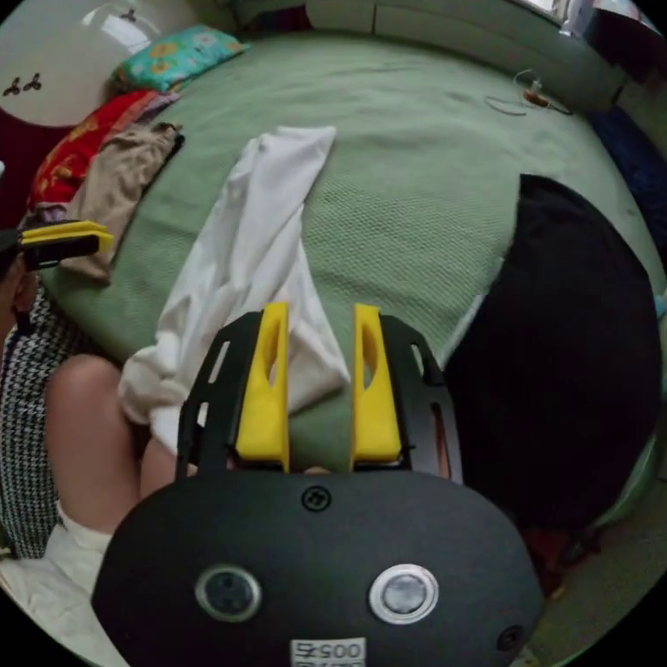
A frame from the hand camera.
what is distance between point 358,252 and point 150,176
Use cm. 44.4 centimetres
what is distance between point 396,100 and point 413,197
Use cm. 35.9 centimetres
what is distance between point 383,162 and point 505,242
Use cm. 23.6 centimetres
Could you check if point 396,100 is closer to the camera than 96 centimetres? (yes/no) yes
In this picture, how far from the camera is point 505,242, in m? 0.291 metres
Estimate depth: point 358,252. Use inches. 12.1 inches
